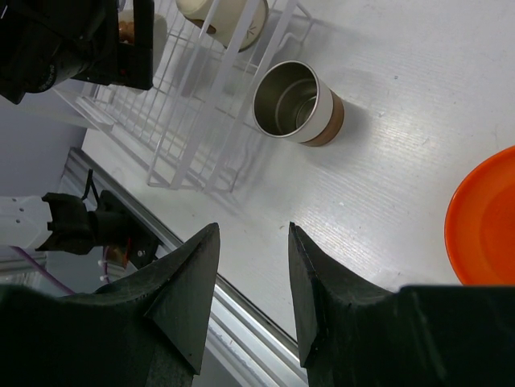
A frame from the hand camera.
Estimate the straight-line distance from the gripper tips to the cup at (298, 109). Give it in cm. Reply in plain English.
Measured at the fingertips, my distance to the cup at (298, 109) is 27.7 centimeters.
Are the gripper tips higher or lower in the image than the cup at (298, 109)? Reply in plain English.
The gripper tips are lower in the image.
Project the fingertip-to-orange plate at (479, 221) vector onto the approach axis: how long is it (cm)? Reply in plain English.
Counting only the direction the gripper points, the orange plate is ahead of the jaw tips by 7.4 centimeters.
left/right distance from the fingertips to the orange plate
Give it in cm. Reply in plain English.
The TCP must translate sideways to align with the orange plate, by 19.2 centimeters right.
